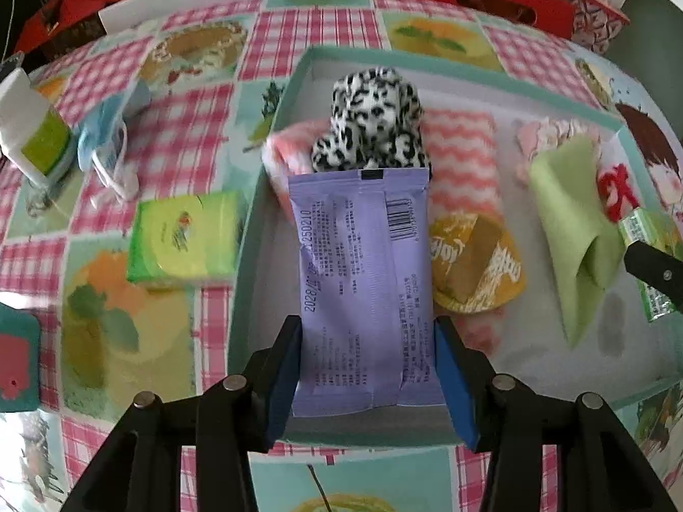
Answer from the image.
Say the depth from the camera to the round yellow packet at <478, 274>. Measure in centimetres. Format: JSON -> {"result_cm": 12.8}
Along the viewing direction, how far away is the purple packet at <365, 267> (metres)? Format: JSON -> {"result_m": 0.119}
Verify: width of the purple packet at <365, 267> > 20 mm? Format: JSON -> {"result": true}
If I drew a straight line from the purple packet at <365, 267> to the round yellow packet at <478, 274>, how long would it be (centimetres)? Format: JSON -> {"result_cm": 4.9}
